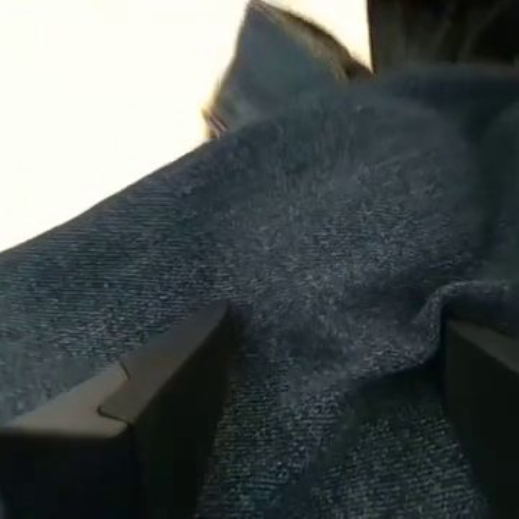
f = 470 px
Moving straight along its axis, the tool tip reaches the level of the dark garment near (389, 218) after 23 mm.
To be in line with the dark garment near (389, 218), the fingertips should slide 16 mm to the right.
